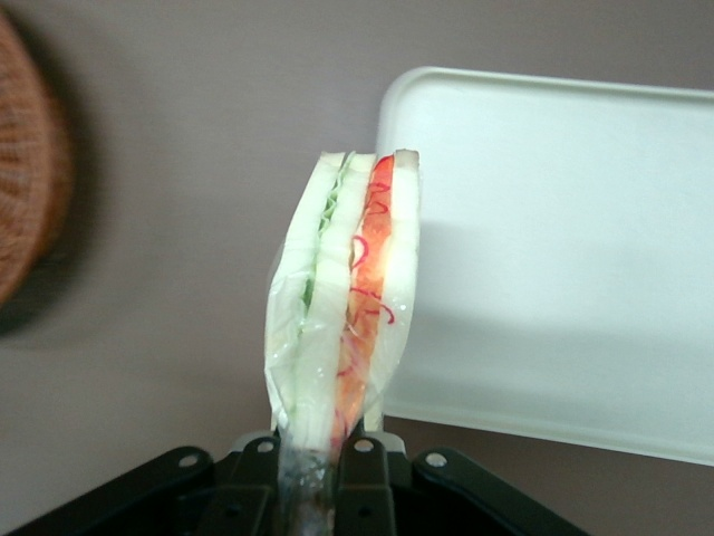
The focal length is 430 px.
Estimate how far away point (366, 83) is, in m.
0.322
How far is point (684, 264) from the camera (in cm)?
31.0
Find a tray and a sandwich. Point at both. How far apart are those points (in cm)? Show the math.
Tray: pixel (558, 257), depth ~ 32.0 cm
Sandwich: pixel (346, 295), depth ~ 13.5 cm
Gap across the image ~ 15.2 cm
Depth gap = 32.0 - 13.5 = 18.5 cm
Distance = sqrt(gap across the image**2 + depth gap**2) = sqrt(15.2**2 + 18.5**2) = 23.9 cm
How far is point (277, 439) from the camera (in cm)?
12.1
